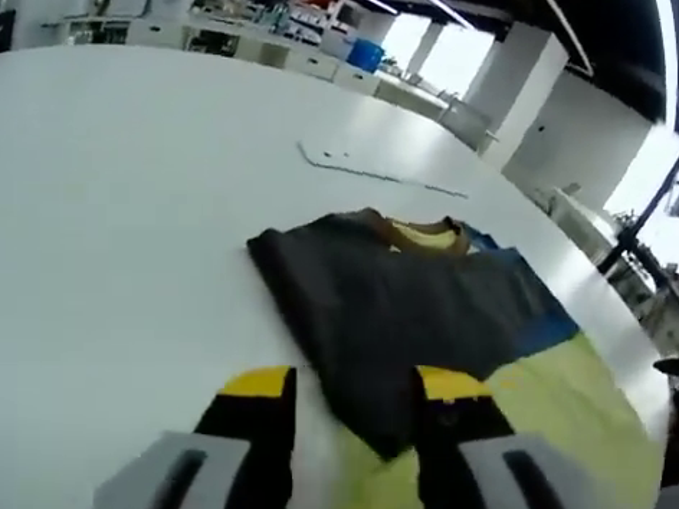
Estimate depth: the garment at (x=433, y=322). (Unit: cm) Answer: I'd estimate 20.1cm.
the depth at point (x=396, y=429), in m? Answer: Roughly 0.129m from the viewpoint.
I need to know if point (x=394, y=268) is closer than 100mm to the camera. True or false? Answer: False.
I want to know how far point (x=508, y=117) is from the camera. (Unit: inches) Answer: Looks like 132.2in.
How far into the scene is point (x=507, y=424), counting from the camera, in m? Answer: Depth: 0.070m.
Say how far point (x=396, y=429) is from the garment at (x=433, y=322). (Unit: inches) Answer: Straight line: 3.5in.
